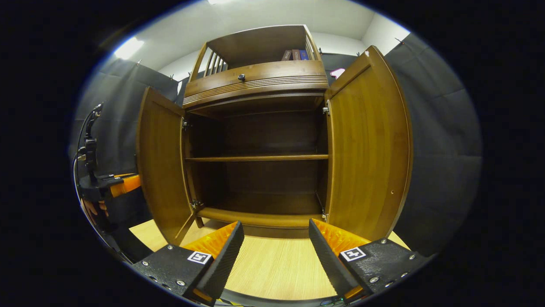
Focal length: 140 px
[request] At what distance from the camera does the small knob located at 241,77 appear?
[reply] 15.8 inches
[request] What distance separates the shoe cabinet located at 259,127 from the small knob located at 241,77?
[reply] 15.7 inches
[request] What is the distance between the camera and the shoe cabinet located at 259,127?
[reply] 30.6 inches
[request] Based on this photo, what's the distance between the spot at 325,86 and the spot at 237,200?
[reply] 27.6 inches
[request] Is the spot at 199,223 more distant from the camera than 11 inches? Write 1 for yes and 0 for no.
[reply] 1
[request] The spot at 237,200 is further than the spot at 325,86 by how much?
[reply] 11.7 inches
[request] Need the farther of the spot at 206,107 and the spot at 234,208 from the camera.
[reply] The spot at 234,208
